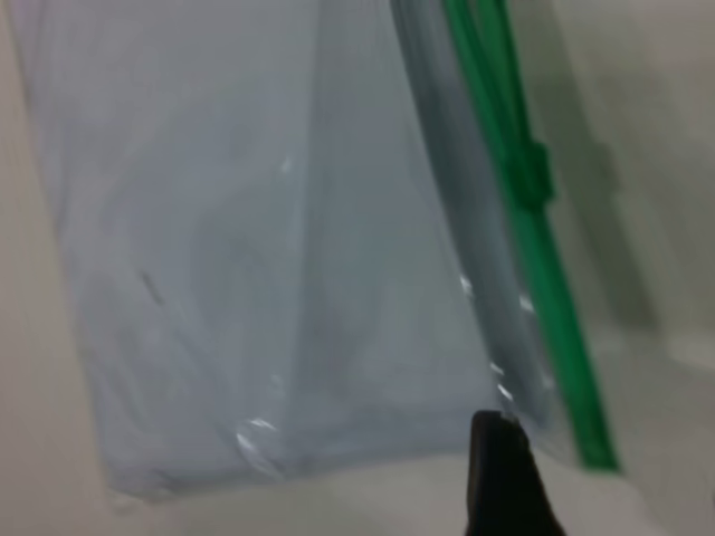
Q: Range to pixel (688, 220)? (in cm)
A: about 13.5 centimetres
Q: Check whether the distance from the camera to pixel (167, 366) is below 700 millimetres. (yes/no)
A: yes
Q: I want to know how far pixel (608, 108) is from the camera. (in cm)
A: about 14.4 centimetres
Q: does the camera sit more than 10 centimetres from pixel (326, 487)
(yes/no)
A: yes
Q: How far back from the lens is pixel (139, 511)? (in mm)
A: about 300 millimetres
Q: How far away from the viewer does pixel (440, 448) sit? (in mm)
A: about 188 millimetres
